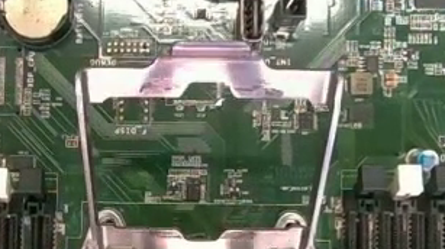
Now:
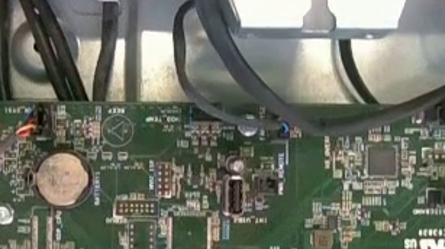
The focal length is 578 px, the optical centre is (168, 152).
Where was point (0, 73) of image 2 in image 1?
out of view
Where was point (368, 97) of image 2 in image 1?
out of view
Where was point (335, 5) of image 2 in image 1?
out of view
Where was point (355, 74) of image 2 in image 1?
out of view
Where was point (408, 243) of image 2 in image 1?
out of view
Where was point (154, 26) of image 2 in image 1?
out of view
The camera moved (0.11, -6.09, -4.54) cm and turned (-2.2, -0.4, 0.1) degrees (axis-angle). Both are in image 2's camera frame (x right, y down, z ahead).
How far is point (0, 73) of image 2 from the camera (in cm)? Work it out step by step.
Match in image 1: out of view, so can't triangulate
Estimated depth ≈ 23.8 cm
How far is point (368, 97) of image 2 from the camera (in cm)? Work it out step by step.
Match in image 1: out of view, so can't triangulate
Estimated depth ≈ 22.6 cm
